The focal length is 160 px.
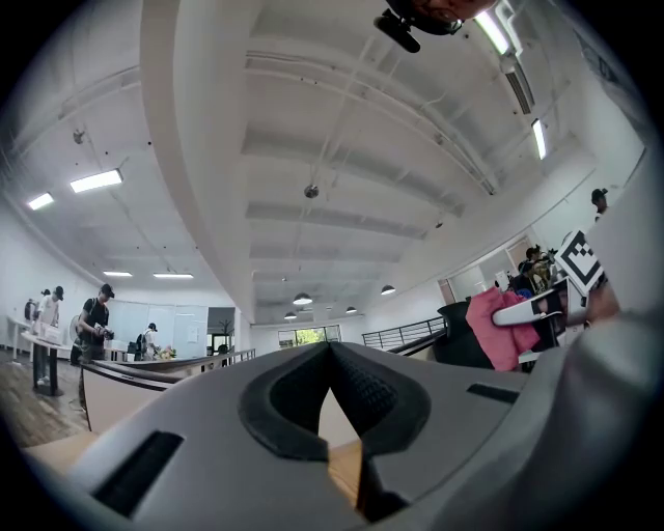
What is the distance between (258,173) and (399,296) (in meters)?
5.86

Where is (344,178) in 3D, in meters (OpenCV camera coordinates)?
(0.321, -1.589, 2.605)

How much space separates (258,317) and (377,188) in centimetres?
589.1

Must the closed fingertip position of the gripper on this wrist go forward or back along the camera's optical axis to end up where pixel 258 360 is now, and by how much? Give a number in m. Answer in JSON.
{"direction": "back", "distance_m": 0.038}

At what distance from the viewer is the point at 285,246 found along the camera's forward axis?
13.413 feet

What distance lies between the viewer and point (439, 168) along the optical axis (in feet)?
8.15

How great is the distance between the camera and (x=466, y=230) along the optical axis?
368.5 cm

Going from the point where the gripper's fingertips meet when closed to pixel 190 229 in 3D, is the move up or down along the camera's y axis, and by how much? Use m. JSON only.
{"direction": "up", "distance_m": 0.408}

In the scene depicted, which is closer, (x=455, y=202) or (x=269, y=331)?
(x=455, y=202)

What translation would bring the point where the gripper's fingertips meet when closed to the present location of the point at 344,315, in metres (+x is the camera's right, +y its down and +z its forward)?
(0.772, 2.135, 6.577)

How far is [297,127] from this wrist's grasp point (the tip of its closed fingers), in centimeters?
258.2

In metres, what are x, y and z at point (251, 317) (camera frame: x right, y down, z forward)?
(-2.743, 1.875, 5.206)

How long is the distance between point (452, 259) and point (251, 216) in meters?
5.57

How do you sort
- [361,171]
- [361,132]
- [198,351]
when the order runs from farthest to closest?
[198,351] > [361,171] > [361,132]

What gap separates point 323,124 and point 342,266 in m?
4.10

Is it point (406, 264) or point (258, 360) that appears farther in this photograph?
point (406, 264)

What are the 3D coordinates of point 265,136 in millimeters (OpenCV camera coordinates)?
(-882, -1852, 1756)

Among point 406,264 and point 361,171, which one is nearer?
point 361,171

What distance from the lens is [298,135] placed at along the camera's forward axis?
1.84 metres

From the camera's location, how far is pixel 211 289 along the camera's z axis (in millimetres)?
4090

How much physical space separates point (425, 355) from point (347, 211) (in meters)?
3.34

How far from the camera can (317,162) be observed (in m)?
2.10

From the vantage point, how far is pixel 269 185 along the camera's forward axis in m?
2.51

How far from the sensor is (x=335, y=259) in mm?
4727

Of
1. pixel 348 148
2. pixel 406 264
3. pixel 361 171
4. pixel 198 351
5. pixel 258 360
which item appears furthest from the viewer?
pixel 406 264

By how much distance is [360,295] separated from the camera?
22.394 ft

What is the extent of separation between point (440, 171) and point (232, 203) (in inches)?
154.72
